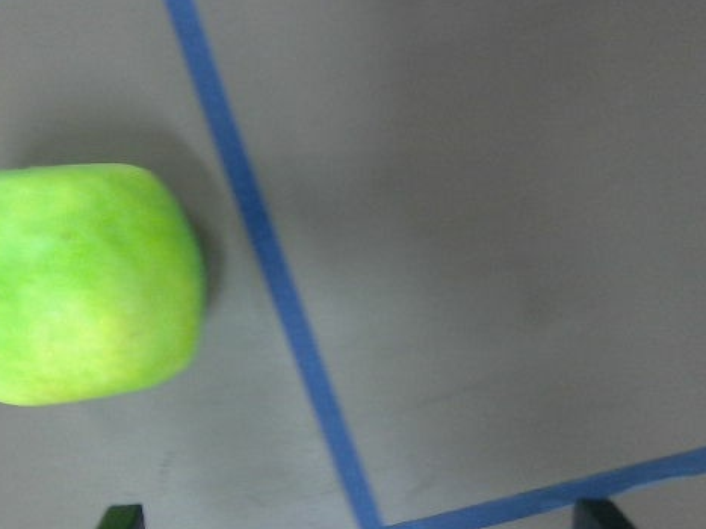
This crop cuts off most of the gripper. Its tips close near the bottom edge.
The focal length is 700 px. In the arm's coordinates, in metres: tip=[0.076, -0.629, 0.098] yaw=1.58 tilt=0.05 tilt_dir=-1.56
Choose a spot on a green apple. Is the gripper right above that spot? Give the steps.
Green apple: at (70, 277)
Where the gripper would land: (350, 387)
Offset right in the picture ≈ -0.077 m
Offset up in the picture ≈ 0.052 m
Picture right, in the arm's axes = (cos(yaw), sin(yaw)) = (cos(1.58), sin(1.58)) = (-0.009, 1.000)
Picture up, in the arm's axes = (-sin(yaw), cos(yaw)) = (-1.000, -0.009)
Move = offset right × picture right + offset up × picture up = -0.077 × (-0.009, 1.000) + 0.052 × (-1.000, -0.009) = (-0.051, -0.077) m
Goal = tip + move = (0.076, -0.629) + (-0.051, -0.077) = (0.025, -0.706) m
Distance to move = √((-0.051)² + (-0.077)²) = 0.092 m
Lined up (within 0.02 m)? 0.092 ≥ 0.02, so no
